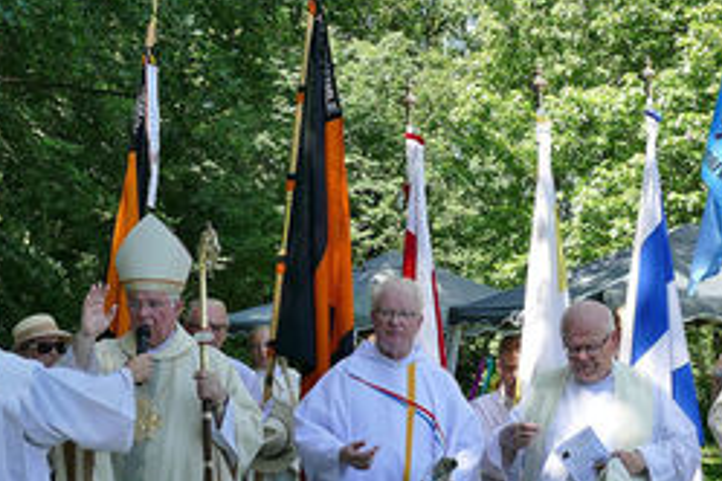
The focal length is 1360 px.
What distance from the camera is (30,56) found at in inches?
478

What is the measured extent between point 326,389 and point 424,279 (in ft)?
8.27

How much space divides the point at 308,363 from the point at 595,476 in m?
1.84

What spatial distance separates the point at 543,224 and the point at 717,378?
5.84 ft

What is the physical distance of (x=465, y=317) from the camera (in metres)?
14.2

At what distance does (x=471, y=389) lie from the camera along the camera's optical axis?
2442 cm

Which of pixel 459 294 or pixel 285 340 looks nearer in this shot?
pixel 285 340

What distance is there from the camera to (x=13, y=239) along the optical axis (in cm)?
1352

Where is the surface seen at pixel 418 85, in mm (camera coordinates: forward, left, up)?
(25591, -1078, 2860)

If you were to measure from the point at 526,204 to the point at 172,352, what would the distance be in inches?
657

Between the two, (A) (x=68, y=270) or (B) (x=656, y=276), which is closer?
(B) (x=656, y=276)

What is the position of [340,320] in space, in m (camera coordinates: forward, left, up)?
(7.31, 0.11, -0.43)

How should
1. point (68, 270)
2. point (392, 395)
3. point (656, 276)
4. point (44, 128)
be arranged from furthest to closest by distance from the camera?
1. point (68, 270)
2. point (44, 128)
3. point (656, 276)
4. point (392, 395)

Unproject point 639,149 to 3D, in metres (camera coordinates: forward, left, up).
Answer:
(18.85, -3.82, 1.24)

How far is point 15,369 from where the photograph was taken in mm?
4940

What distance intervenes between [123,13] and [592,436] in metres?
7.21

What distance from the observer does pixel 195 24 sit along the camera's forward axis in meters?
12.9

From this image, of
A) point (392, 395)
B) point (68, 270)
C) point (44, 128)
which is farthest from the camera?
point (68, 270)

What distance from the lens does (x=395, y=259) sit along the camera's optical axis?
1560 centimetres

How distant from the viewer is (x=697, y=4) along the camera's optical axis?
19.6 meters

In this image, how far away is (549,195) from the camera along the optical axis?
8.89 meters

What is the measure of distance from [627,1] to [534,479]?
47.4 feet

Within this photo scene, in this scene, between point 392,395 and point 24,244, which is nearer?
point 392,395
